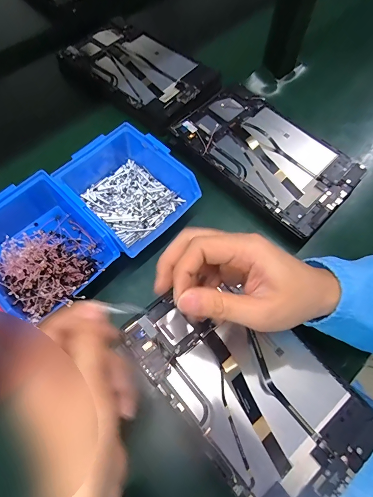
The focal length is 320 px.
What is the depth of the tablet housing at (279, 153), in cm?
45.8
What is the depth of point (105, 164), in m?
0.38
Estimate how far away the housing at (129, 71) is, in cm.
54.8
